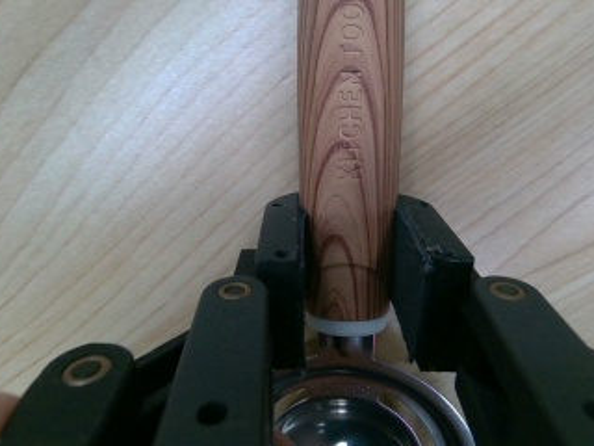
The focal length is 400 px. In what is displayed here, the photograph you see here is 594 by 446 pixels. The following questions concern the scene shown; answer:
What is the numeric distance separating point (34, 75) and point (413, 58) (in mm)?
96

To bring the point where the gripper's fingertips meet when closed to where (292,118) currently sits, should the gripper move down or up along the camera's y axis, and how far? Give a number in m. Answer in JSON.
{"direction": "up", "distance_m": 0.034}

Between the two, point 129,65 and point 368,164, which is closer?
point 368,164

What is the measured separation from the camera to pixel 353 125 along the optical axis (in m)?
0.079

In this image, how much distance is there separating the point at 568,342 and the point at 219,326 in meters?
0.053

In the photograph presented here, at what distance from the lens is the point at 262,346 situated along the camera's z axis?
6.1 cm

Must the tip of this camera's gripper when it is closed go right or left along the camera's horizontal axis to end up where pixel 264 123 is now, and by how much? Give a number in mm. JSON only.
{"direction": "left", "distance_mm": 21}

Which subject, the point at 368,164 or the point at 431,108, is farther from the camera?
the point at 431,108

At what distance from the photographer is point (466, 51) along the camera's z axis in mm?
98

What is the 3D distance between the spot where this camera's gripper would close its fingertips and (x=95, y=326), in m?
0.075

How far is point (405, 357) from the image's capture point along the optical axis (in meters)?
0.102

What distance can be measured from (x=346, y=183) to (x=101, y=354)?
2.09 inches

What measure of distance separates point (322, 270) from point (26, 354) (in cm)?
9.8

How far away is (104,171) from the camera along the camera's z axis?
109 mm

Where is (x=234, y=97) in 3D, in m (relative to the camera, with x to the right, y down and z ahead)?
(-0.016, -0.032, 0.103)

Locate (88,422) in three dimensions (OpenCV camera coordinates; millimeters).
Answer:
(-26, 25, 51)

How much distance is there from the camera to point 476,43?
0.097 m

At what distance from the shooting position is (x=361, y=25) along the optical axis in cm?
7.5

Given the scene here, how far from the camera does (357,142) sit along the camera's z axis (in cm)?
7.9

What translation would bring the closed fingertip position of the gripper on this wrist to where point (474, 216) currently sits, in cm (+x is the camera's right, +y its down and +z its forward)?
(3.5, -0.9, -0.6)

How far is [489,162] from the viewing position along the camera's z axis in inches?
4.07

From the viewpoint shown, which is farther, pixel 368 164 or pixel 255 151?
pixel 255 151

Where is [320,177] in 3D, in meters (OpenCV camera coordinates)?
(0.005, -0.009, 0.083)

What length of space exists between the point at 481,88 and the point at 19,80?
0.118 metres

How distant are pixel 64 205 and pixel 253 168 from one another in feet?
0.175
